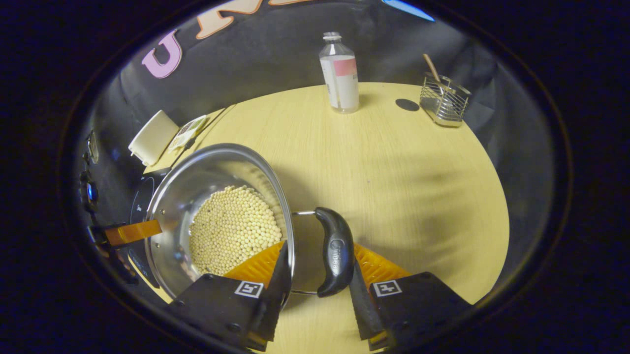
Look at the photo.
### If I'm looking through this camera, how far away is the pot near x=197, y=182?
~8.2 in

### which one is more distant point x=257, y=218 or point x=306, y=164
point x=306, y=164

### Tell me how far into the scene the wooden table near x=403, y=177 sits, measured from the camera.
~7.6 in

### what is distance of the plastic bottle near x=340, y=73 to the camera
~7.9 in

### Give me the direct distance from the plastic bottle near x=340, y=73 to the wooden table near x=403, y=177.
~8.3 in

